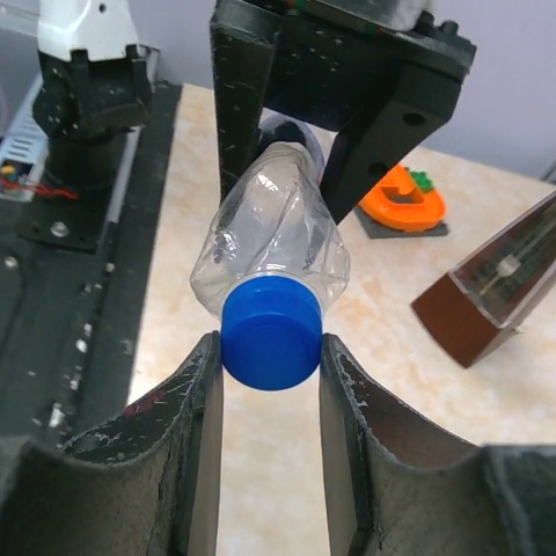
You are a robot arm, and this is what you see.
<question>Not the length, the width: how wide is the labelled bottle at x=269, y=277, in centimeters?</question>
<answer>5.4 centimeters</answer>
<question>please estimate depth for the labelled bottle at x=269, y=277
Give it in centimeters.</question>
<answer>15.6 centimeters</answer>
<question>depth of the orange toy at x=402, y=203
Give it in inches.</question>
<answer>26.2 inches</answer>
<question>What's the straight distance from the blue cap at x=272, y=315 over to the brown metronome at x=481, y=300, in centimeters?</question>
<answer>41.3 centimeters</answer>
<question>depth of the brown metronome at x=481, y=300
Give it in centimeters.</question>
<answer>50.3 centimeters</answer>
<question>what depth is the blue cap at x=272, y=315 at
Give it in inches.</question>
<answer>5.5 inches</answer>
